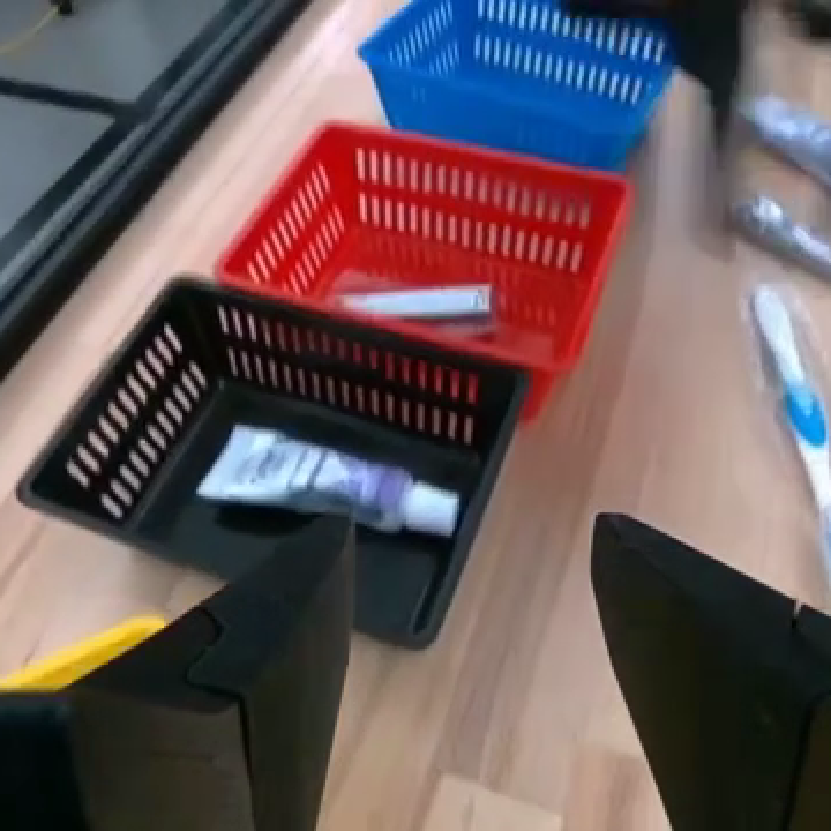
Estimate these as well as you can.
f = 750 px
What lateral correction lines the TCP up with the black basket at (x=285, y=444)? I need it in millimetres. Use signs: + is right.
-61
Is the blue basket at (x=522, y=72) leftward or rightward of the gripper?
right
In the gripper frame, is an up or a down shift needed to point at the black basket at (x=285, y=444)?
down
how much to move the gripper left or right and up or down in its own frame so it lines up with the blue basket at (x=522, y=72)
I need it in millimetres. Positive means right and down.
57, -101
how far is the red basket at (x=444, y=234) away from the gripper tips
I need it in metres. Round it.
0.28
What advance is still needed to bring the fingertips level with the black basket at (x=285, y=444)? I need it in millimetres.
185
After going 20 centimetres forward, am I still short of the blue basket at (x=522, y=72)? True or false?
true
